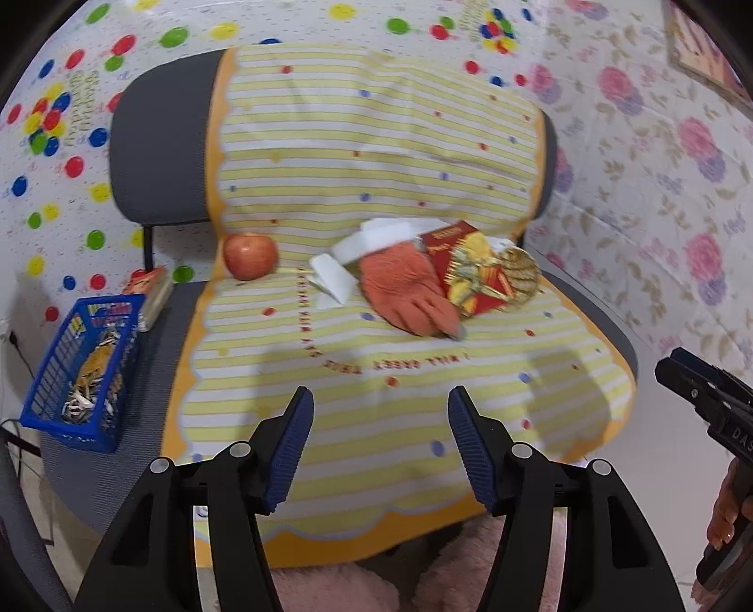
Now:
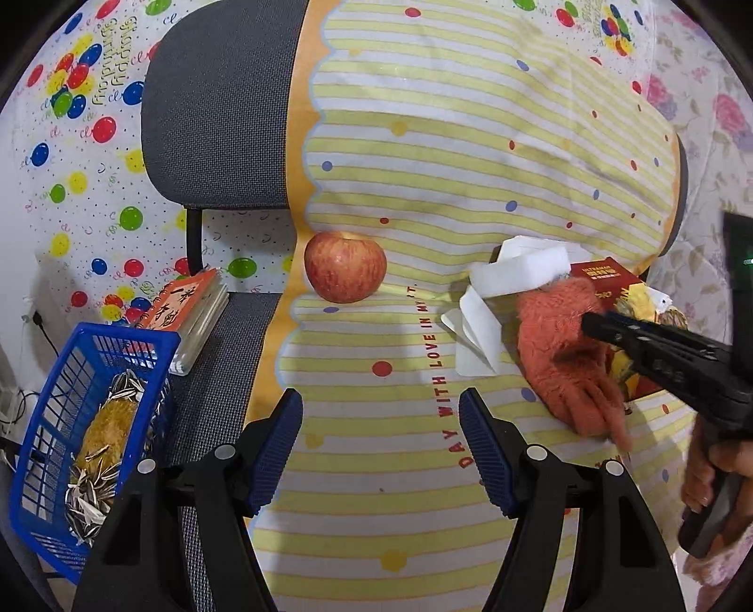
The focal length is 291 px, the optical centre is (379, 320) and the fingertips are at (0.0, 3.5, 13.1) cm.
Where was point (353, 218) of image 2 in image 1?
[253, 222]
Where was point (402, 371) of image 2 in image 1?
[281, 311]
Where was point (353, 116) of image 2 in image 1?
[246, 153]
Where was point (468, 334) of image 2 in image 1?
[323, 284]
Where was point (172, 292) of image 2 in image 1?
[135, 284]
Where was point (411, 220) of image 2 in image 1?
[291, 218]
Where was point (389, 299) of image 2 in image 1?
[280, 274]
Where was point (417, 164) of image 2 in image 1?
[289, 179]
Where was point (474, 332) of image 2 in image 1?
[326, 282]
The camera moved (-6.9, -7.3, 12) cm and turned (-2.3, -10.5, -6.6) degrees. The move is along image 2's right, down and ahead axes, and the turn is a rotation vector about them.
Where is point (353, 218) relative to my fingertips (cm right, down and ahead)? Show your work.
Same point in image 1: (253, 222)
Lens distortion: too large to triangulate
Depth ≈ 28.2 cm
Right of the camera ≈ -2.6 cm
Down from the camera ≈ -10.4 cm
From the fingertips = (right, down, depth) - fingertips = (-2.6, -10.4, 28.2) - (0.0, 3.5, 13.1) = (-2.6, -13.9, 15.1) cm
Would the fingertips close on that exact spot? no
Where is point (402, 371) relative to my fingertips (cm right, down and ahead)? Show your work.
Same point in image 1: (281, 311)
Lens distortion: small
Without the rotation = (281, 311) rotated by (2.3, 10.5, 6.6) degrees = (339, 292)
Shift in y = 292 - 371 = -79 px
Pixels from centre = 292 - 320 = -28 px
Depth = (focal length * move down - pixels from centre * move ahead) / shift = (291 * (-7.3) - (-28) * 12) / (-79) = (-2124.3 - (-336)) / (-79) = -1788.3 / (-79) = 22.6 cm
Right of the camera = (x - centre x) * depth / focal length = (402 - 379) * 22.6 / 291 = 1.8 cm
Down from the camera = (y - centre y) * depth / focal length = (371 - 320) * 22.6 / 291 = 4.0 cm
From the fingertips = (right, down, depth) - fingertips = (1.8, 4.0, 22.6) - (0.0, 3.5, 13.1) = (1.8, 0.5, 9.5) cm
Would the fingertips close on that exact spot? no
